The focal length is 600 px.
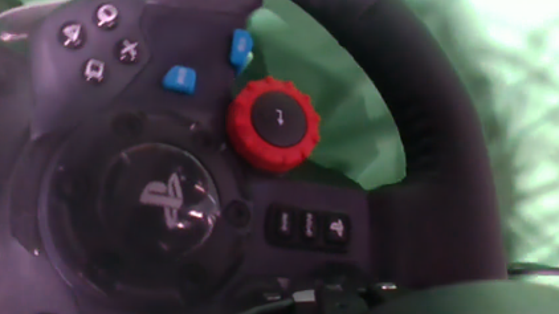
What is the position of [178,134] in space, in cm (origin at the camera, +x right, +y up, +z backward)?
(-3.6, 0.8, -20.9)

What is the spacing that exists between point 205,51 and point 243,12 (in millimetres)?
23

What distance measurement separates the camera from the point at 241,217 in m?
0.210

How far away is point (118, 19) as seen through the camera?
0.210m

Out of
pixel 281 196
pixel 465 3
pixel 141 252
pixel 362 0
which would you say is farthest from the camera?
pixel 465 3

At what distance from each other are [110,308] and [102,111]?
66 millimetres

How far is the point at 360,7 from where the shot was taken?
0.246 metres

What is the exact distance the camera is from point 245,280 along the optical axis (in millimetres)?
206

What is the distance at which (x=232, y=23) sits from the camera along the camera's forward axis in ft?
0.751

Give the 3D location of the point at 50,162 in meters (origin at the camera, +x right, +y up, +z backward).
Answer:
(-0.074, -0.002, -0.191)

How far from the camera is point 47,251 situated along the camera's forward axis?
0.182 m

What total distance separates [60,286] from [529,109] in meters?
0.294

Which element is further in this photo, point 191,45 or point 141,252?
point 191,45

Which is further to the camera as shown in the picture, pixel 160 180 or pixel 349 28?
pixel 349 28

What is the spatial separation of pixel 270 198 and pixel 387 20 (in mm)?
89

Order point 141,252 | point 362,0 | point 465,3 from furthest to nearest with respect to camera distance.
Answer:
1. point 465,3
2. point 362,0
3. point 141,252

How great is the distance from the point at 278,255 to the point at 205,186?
0.036 meters

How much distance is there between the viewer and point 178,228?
19.7 centimetres

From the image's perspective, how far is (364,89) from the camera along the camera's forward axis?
0.358 meters

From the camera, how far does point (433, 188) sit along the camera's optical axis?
234mm

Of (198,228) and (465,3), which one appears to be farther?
(465,3)

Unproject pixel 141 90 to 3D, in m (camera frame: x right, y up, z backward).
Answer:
(-0.049, 0.024, -0.210)

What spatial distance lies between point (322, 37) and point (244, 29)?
4.88 inches
